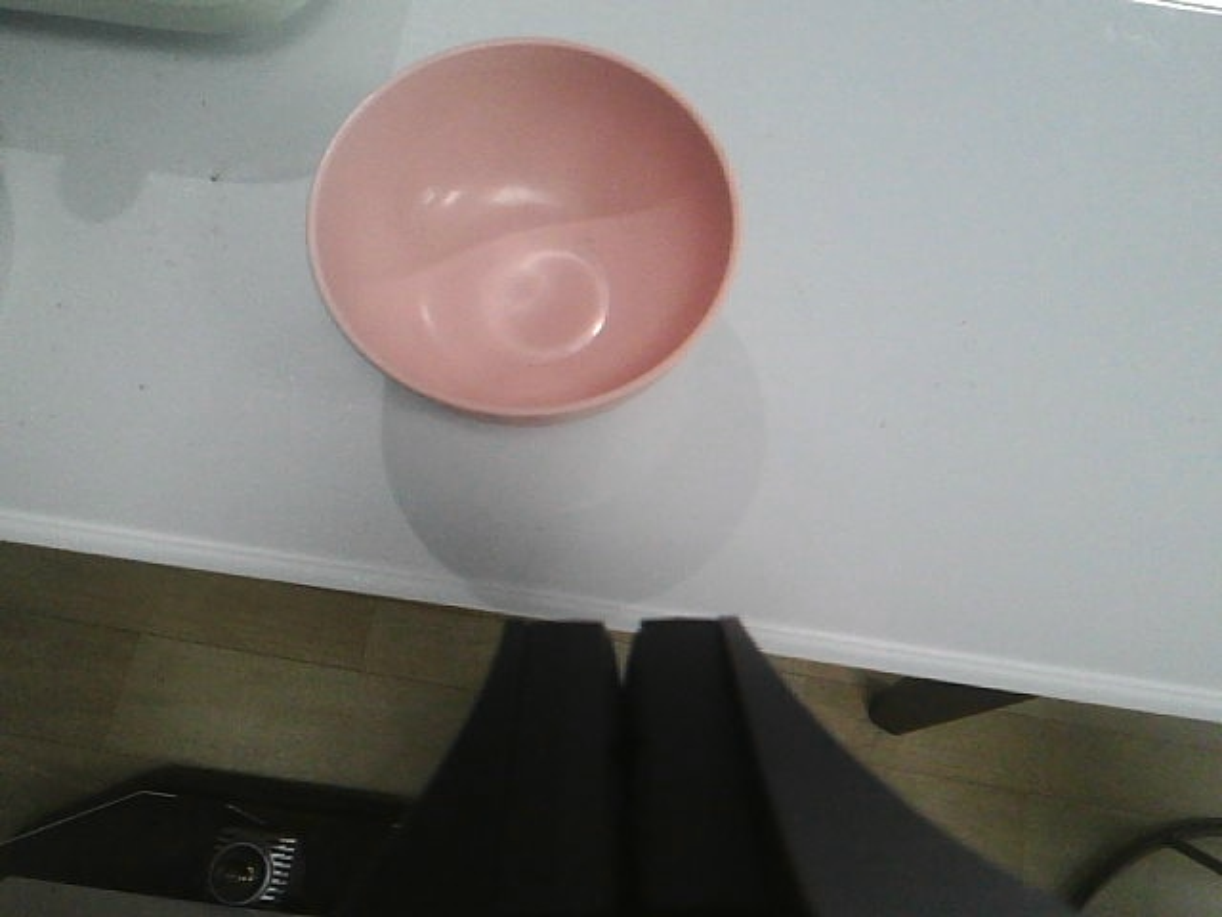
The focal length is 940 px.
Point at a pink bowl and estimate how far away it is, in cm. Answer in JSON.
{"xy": [524, 220], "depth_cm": 35.6}
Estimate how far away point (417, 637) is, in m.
1.064
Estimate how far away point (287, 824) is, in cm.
91.2
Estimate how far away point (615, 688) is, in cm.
9.6
